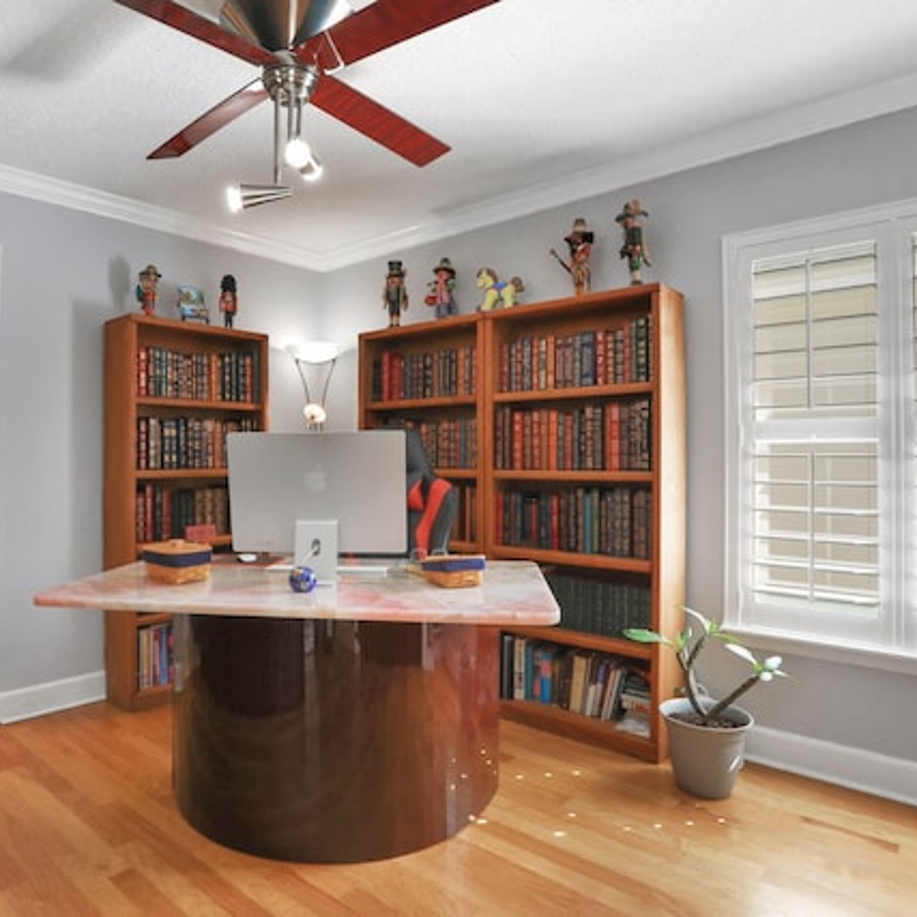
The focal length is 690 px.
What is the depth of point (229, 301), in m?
3.955
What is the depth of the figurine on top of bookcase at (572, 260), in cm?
322.2
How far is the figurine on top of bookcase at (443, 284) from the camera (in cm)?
384.0
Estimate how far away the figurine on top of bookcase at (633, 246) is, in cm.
305.9
